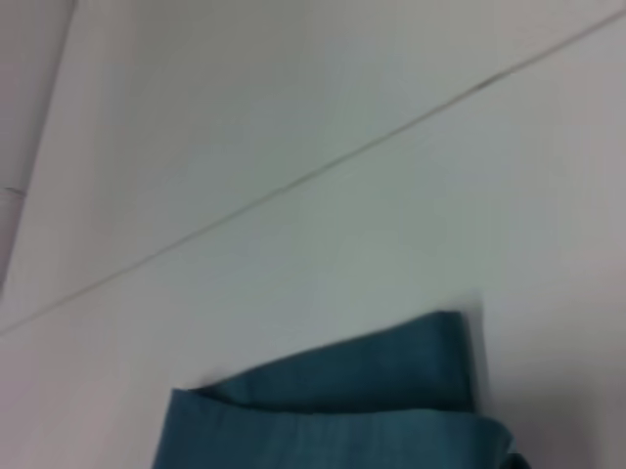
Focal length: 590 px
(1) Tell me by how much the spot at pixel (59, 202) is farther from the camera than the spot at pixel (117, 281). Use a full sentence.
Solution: How much farther the spot at pixel (59, 202) is than the spot at pixel (117, 281) from the camera: 19.5 centimeters.
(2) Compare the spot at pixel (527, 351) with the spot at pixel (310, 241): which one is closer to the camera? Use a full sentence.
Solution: In the depth comparison of the spot at pixel (527, 351) and the spot at pixel (310, 241), the closer one is the spot at pixel (527, 351).
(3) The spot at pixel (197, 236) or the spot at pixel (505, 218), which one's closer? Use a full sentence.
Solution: Looking at the spot at pixel (505, 218) and the spot at pixel (197, 236), the camera sits closer to the spot at pixel (505, 218).
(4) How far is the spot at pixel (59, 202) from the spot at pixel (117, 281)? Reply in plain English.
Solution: Straight-line distance, the spot at pixel (59, 202) to the spot at pixel (117, 281): 25.4 centimeters.
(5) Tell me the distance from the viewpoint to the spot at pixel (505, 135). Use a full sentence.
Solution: From the lens, the spot at pixel (505, 135) is about 30.4 centimeters away.
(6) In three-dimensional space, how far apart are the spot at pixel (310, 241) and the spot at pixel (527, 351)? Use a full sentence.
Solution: The straight-line distance between the spot at pixel (310, 241) and the spot at pixel (527, 351) is 16.6 centimeters.
